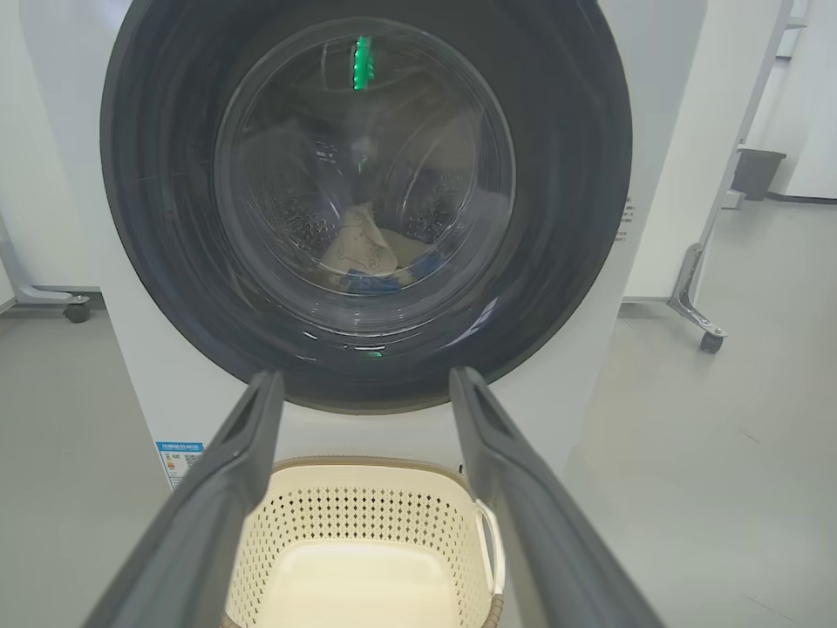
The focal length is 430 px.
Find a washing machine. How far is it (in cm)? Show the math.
Position in the image: (272, 155)
Endpoints: (90, 243), (637, 243)
Span in the image = 637 - 90 = 547 px
Actual span ≈ 54.4 cm
Distance = focal length · actual span / span in the image = 430 · 54.4 / 547 = 42.8 cm
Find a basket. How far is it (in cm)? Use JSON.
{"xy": [364, 539], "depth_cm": 54.1}
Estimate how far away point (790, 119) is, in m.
2.102
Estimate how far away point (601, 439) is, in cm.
87.6
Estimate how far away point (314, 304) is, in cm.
47.1
